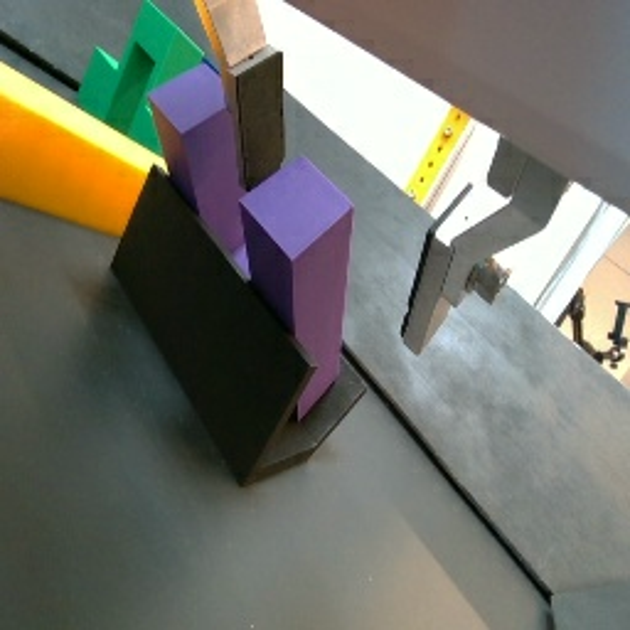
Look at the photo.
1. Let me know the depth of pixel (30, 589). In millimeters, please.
87 millimetres
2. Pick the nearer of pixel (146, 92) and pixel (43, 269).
Pixel (43, 269)
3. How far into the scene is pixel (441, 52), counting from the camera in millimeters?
64 millimetres
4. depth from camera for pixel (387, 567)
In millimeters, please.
185 millimetres
